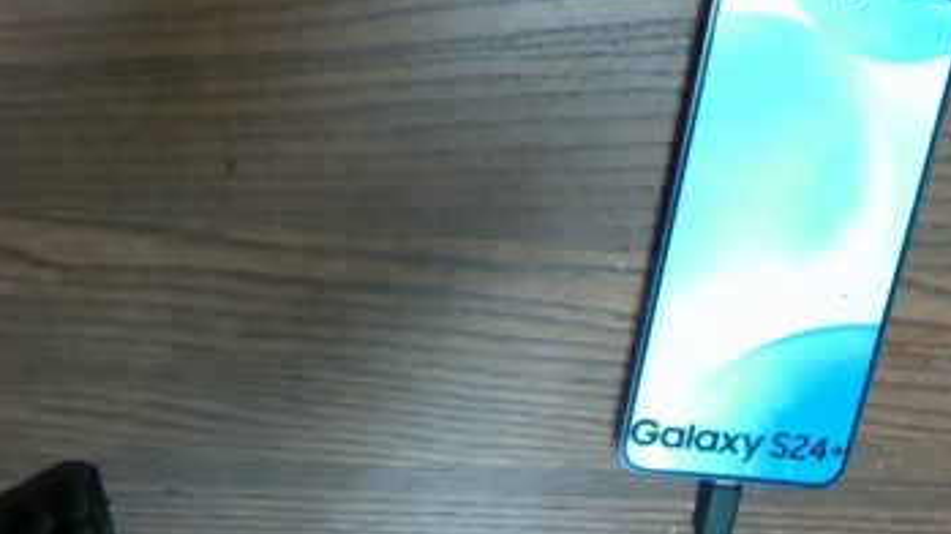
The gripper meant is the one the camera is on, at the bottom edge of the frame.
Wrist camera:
Q1. Which way is the phone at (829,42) from the fingertips, left or right, and how far?
A1. 0.080 meters right.

Q2. Going 0.2 meters along the direction the fingers point: short of the phone still? Reply YES or NO.
A2. NO.

Q3. how far is the phone off the gripper line vertically in the hand cam
A3. 0.003 meters up.

